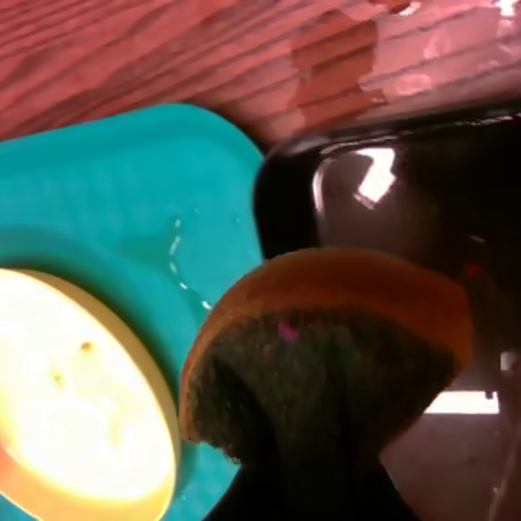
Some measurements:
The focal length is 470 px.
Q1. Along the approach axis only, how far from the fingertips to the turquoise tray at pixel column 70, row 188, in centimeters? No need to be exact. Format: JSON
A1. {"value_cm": 16}

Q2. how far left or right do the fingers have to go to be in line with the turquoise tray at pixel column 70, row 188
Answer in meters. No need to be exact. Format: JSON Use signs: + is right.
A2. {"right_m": -0.13}

